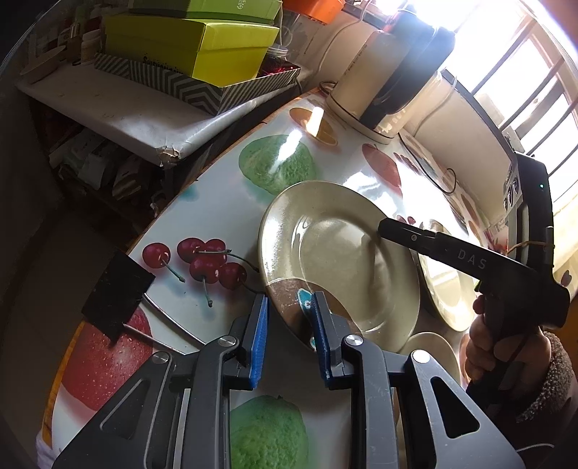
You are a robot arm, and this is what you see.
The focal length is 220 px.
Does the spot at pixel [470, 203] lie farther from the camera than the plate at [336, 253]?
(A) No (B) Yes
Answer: B
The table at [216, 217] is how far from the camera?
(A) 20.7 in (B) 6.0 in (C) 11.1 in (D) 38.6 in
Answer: B
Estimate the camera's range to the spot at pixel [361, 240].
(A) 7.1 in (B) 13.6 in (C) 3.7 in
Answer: A
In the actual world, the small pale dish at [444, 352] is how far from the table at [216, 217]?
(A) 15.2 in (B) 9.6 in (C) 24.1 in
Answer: B
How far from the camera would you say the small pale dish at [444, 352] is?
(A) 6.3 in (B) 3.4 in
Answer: A
